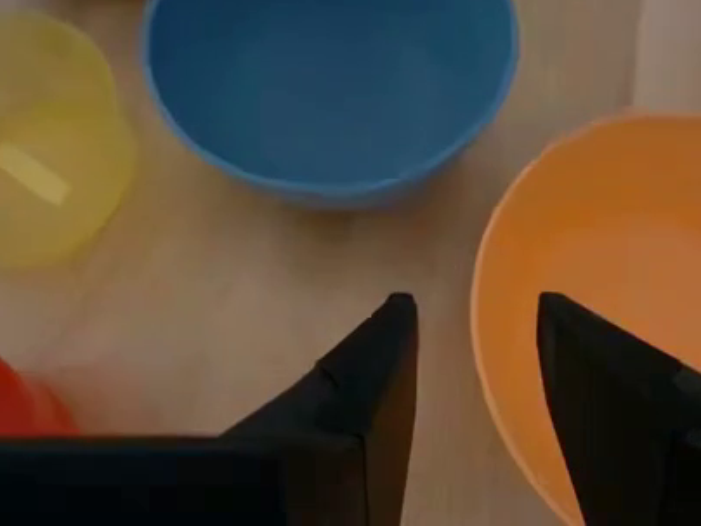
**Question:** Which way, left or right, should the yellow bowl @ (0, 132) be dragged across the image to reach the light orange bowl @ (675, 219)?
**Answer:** Right.

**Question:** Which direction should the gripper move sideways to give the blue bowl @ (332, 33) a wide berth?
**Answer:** Right.

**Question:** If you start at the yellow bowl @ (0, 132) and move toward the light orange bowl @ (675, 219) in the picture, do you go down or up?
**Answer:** Down.

